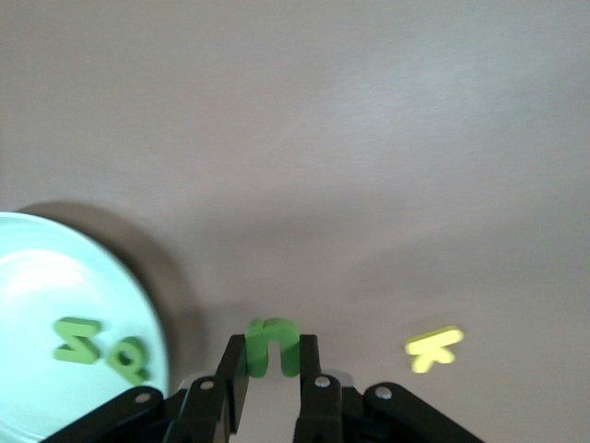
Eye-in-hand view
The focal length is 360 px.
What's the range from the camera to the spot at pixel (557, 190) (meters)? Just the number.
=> 0.215
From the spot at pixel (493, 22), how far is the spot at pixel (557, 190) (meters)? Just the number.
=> 0.106
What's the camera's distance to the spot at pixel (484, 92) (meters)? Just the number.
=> 0.210
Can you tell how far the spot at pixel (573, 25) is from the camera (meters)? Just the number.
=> 0.201
